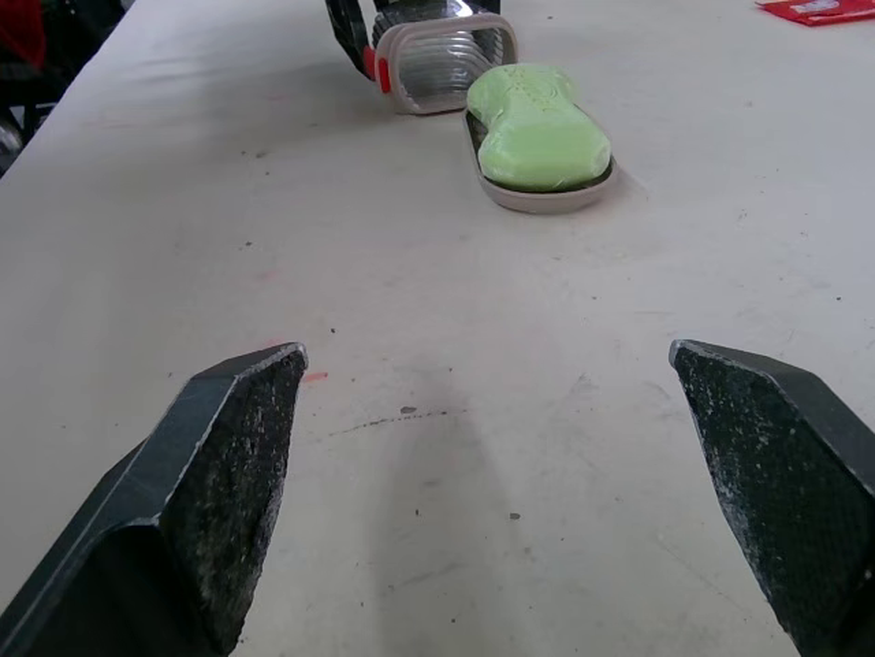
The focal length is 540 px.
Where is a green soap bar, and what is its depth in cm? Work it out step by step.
Pixel: (542, 144)
Edges: (485, 138), (587, 117)
Apparent span = sqrt((587 - 485)^2 + (138 - 117)^2) = 104 px
Actual span ≈ 4.1 cm
Depth = focal length * actual span / apparent span = 540 * 4.1 / 104 = 21.3 cm
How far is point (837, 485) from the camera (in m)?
0.061
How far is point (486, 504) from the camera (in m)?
0.116
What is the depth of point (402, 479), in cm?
12.2
